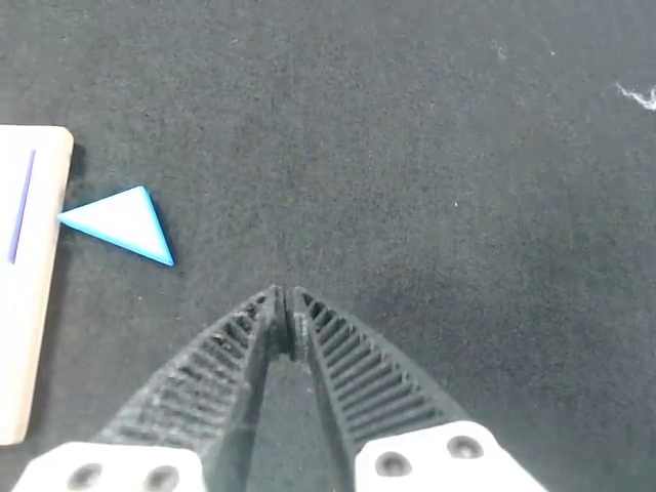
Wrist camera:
<question>Can you estimate how far the surface at <214, 190> is from the surface at <147, 128>?</question>
<answer>Roughly 4.2 cm.</answer>
<question>distance from camera to the surface at <302, 166>?</question>
<answer>Roughly 20.1 cm.</answer>
<question>I'd like the distance from the camera to the surface at <159, 188>.</question>
<answer>Roughly 19.3 cm.</answer>
<question>What's the distance from my viewpoint to the surface at <217, 442>?</question>
<answer>Roughly 8.2 cm.</answer>
<question>Range to the surface at <214, 190>?</question>
<answer>Roughly 19.4 cm.</answer>
<question>Is the surface at <147, 128> in excess of 49 cm from the lens? Answer yes or no.</question>
<answer>No.</answer>
<question>what depth is the surface at <405, 129> at</question>
<answer>Roughly 21.0 cm.</answer>
